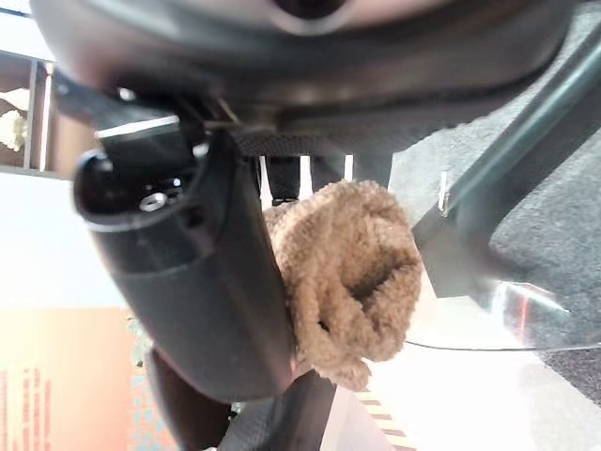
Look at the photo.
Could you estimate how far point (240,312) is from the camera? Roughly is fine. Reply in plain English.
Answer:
Its depth is about 63 mm.
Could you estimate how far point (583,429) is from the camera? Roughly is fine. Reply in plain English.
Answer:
Its depth is about 497 mm.
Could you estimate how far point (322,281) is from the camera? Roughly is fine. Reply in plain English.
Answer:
Its depth is about 85 mm.
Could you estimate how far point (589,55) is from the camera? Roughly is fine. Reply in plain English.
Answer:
Its depth is about 250 mm.
